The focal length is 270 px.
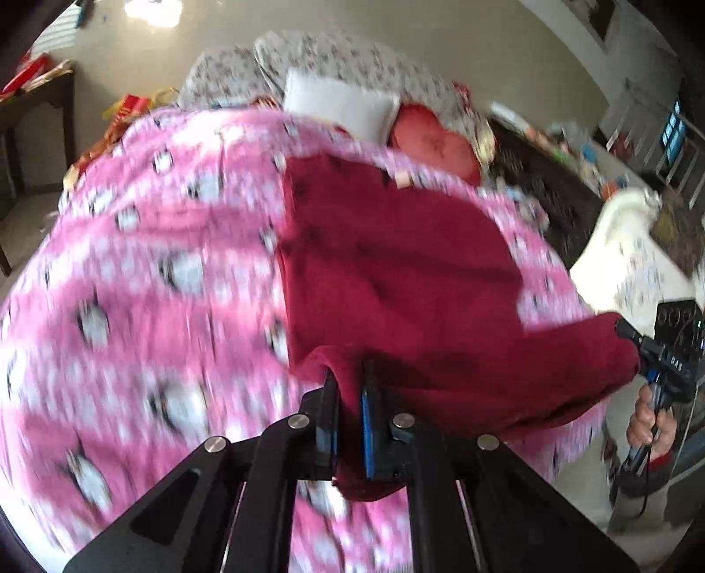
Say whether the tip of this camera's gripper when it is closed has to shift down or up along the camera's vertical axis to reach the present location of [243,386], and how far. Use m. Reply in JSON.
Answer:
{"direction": "down", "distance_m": 0.044}

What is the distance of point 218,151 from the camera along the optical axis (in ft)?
1.066

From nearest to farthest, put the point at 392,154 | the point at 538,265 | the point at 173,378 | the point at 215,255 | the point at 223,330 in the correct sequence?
the point at 173,378, the point at 223,330, the point at 215,255, the point at 538,265, the point at 392,154

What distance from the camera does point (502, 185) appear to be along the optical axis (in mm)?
1020

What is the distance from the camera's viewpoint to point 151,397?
16.8cm

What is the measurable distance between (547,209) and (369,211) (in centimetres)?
106.5

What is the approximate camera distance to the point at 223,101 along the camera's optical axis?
70.1cm

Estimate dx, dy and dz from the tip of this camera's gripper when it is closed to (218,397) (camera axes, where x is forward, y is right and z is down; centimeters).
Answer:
(6.9, -11.2, 5.1)

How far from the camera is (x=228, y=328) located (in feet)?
0.789

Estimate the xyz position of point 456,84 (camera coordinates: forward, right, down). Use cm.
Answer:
(94.5, 51.2, -103.0)

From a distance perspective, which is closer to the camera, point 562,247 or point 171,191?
point 171,191

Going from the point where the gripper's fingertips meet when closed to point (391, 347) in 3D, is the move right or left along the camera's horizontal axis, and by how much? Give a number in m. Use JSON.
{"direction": "right", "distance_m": 0.041}

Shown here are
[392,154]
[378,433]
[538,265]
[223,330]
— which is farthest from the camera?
[392,154]

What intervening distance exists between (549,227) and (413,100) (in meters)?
0.789

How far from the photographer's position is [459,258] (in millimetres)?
373

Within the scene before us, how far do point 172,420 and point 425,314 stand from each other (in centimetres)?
28.3

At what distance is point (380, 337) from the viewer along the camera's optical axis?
0.271 meters

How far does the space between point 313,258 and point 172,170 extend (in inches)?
10.16

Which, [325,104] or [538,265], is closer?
[538,265]

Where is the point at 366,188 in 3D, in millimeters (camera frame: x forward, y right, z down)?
(383, 24, -161)

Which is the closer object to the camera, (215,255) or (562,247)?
(215,255)

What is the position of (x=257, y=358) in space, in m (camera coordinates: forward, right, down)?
(0.235, -0.086, 0.057)

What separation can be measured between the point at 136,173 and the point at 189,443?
1.265 ft

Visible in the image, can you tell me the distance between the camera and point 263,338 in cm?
24.9

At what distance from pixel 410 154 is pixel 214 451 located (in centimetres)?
101.3

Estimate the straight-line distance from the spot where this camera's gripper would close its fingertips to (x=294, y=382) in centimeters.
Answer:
12.3

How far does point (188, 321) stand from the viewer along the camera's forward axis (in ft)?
0.740
